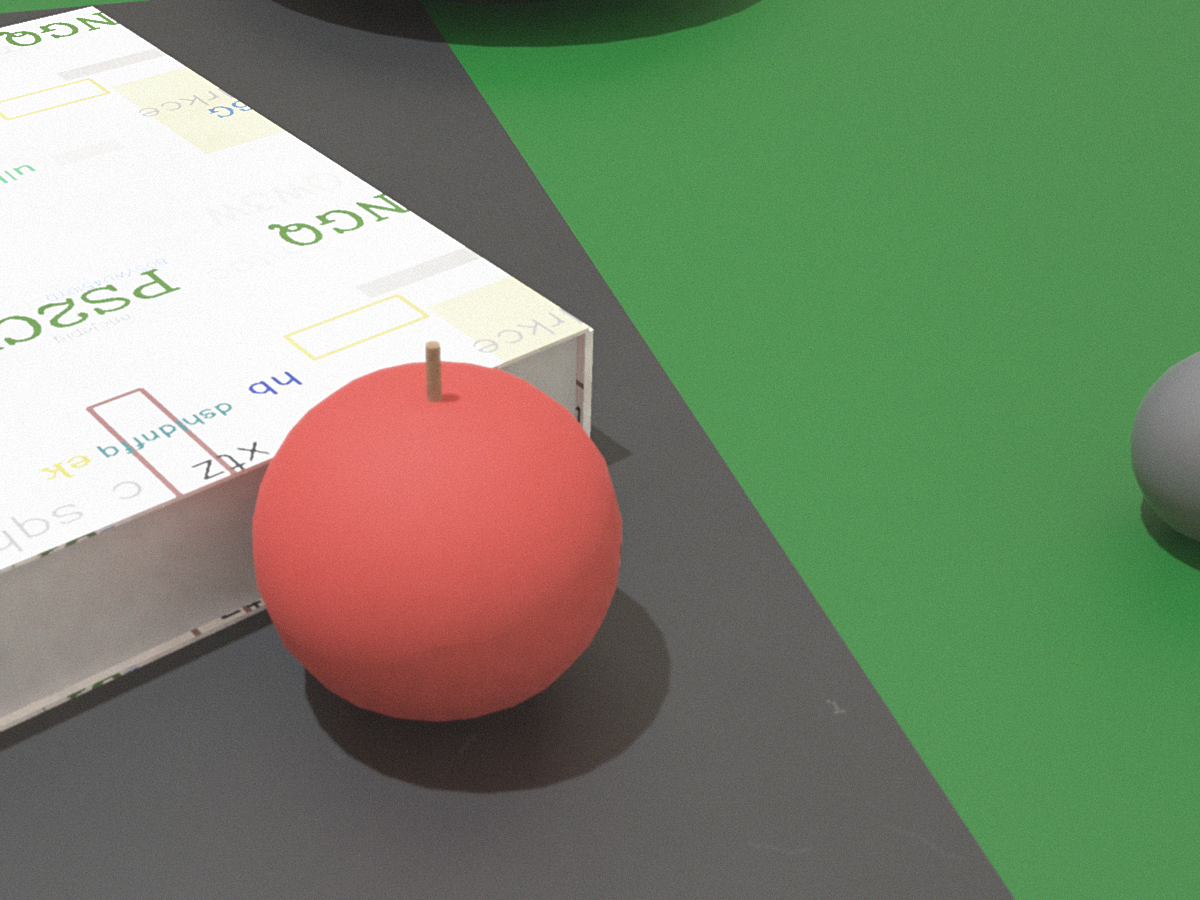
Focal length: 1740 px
Prompt: What's the z-distance of pixel [677, 549] from the camera, in centimeters? Leave out the unit.
Response: 34.1

Prompt: hey which is further back, pixel [455, 270] or pixel [74, 827]
Response: pixel [455, 270]

Prompt: Tell me the distance from the viewpoint to pixel [260, 617]. I need it in centimeters. Leave out the unit.
Response: 32.1

Prompt: Depth estimate for pixel [319, 671], please. I need it in centimeters. Leave out the unit.
Response: 28.1

Prompt: the depth at pixel [183, 563], in centimeters? Leave out the unit.
Response: 30.8

Prompt: How far is it from pixel [319, 671] over to pixel [677, 549], in centimeters? Leave out the unit.
Response: 8.7

Prompt: Please determine how far apart pixel [74, 827] and pixel [1118, 806] are. I need it in centimeters. Leave out the unit.
Response: 17.0

